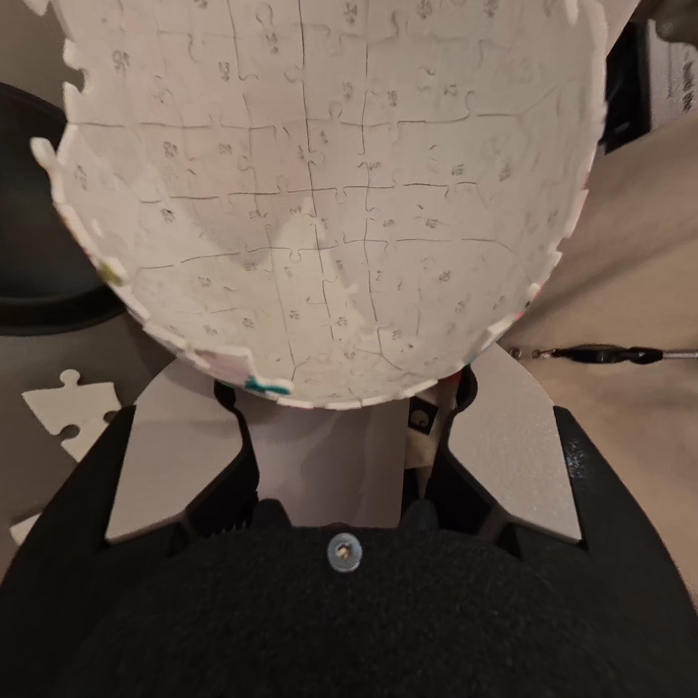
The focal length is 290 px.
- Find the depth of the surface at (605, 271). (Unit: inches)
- 8.9 in.
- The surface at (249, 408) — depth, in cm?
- 16.5 cm.
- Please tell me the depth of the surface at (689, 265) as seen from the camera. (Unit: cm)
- 19.8 cm.
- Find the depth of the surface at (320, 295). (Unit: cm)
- 13.4 cm.
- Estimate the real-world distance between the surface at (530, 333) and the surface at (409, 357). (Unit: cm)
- 19.8 cm.
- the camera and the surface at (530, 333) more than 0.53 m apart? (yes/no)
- No.
